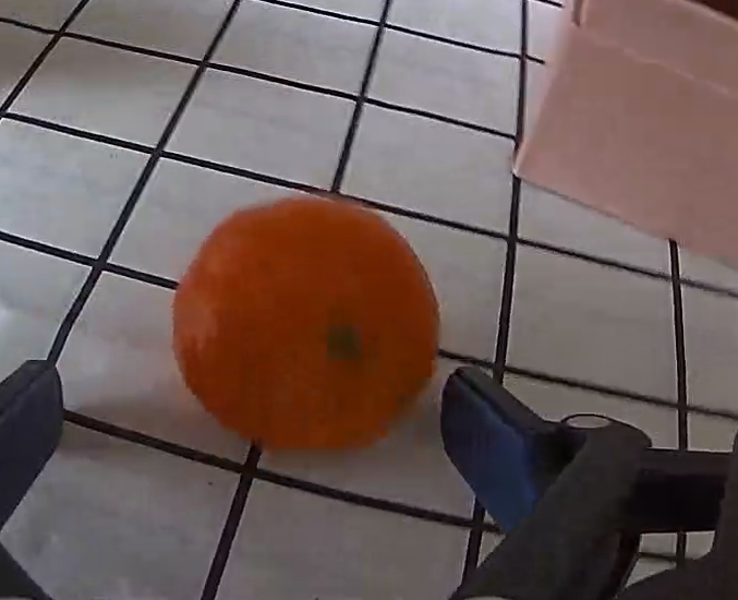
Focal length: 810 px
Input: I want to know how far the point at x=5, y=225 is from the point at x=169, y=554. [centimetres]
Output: 9
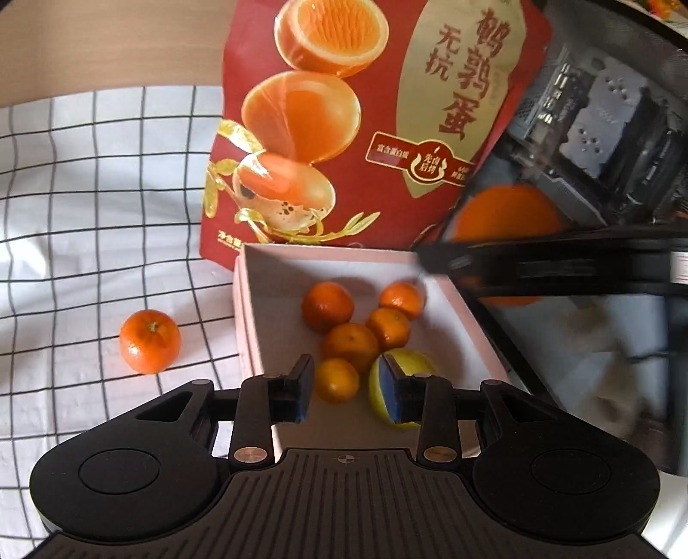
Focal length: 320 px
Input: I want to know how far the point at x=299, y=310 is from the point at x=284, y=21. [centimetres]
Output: 24
